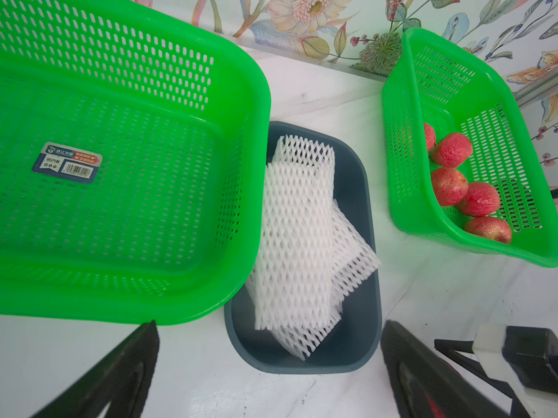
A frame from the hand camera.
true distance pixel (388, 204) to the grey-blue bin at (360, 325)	0.203 m
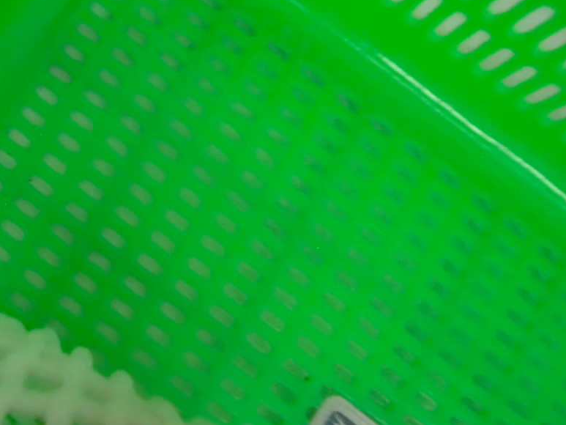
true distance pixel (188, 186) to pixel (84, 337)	0.046 m
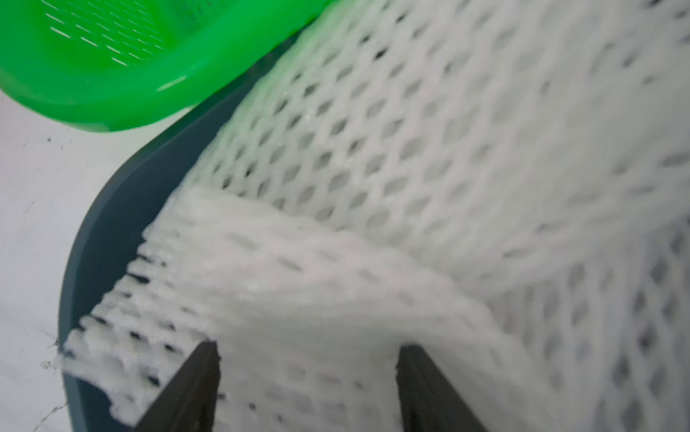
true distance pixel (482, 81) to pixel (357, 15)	0.035 m
